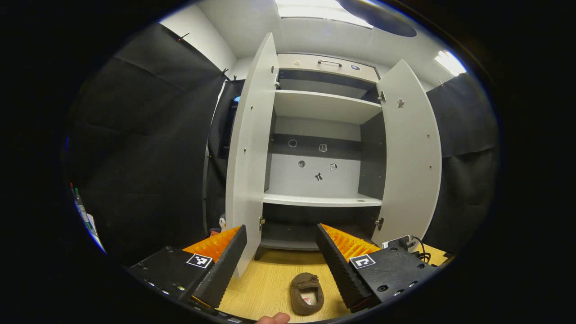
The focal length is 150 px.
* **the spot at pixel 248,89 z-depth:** 21.5 cm
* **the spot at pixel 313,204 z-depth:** 43.0 cm
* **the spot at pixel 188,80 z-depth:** 64.8 cm
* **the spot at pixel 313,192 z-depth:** 72.9 cm
